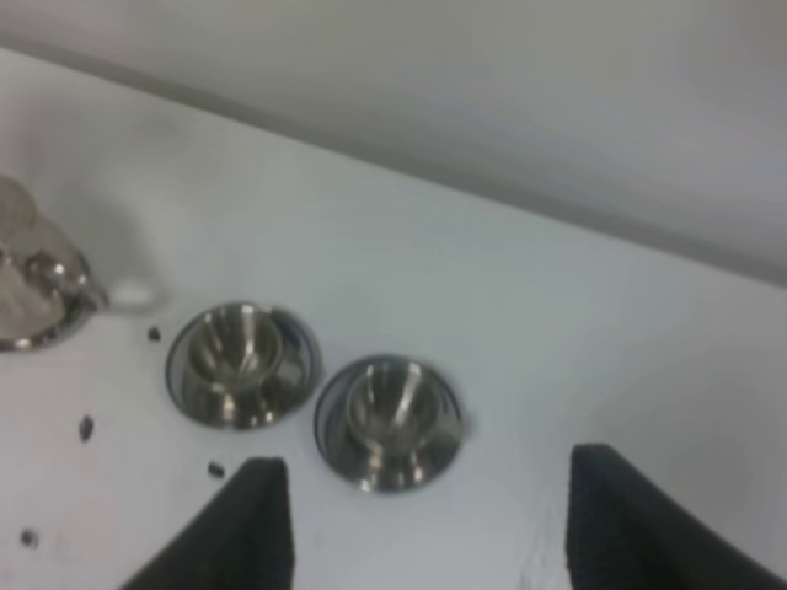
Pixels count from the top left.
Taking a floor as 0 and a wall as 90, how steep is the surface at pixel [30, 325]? 72°.
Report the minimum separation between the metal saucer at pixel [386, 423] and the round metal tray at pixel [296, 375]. 1.0 centimeters.
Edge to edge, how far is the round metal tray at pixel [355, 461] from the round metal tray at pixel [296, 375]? 1.0 centimeters.
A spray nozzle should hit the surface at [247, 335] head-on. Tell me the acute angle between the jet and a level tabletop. 57°.
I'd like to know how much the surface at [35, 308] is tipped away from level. 82°.
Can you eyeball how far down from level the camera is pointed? 58°.
